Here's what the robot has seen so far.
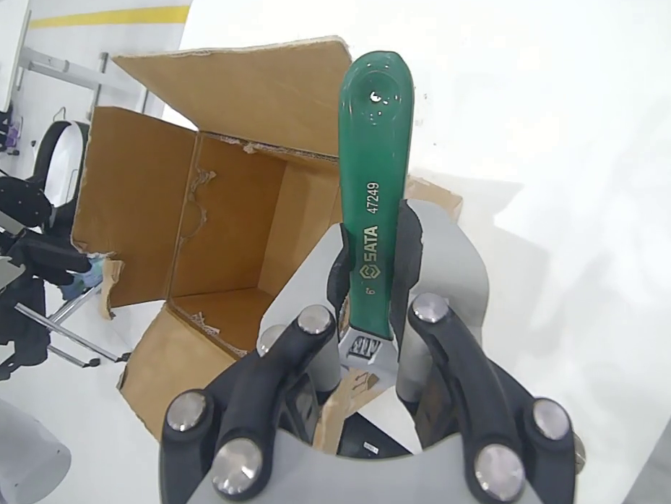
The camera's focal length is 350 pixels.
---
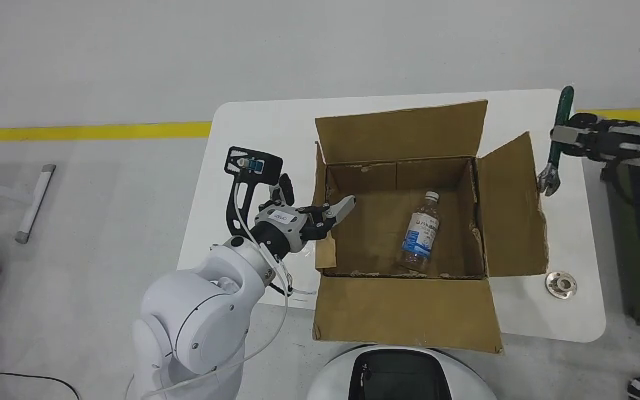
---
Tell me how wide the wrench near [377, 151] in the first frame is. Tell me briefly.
I'd say 20 mm.
